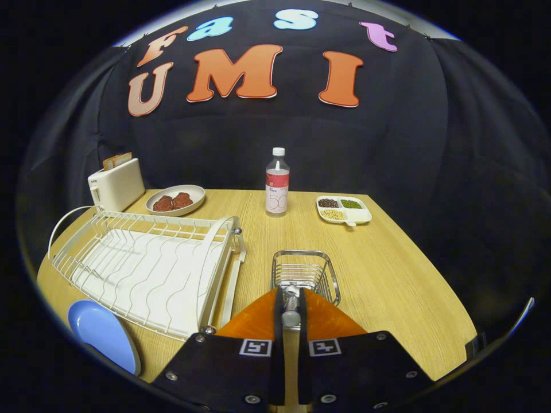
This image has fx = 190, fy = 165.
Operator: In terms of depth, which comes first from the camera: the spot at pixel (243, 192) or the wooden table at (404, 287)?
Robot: the wooden table at (404, 287)
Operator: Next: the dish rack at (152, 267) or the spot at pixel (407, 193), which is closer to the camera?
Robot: the dish rack at (152, 267)
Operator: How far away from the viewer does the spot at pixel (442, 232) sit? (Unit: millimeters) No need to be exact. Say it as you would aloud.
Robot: five hundred thirty-seven millimetres
